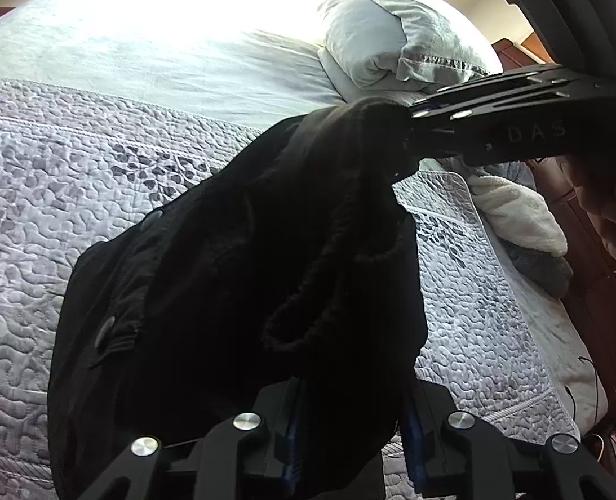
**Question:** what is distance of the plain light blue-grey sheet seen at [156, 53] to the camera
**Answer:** 73.7 cm

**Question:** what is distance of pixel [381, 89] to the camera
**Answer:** 93.7 cm

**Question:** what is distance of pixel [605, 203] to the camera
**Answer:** 12.2 cm

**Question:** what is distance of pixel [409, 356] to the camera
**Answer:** 9.5 cm

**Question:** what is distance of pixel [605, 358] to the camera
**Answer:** 77.7 cm

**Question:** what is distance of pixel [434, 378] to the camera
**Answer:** 46.5 cm

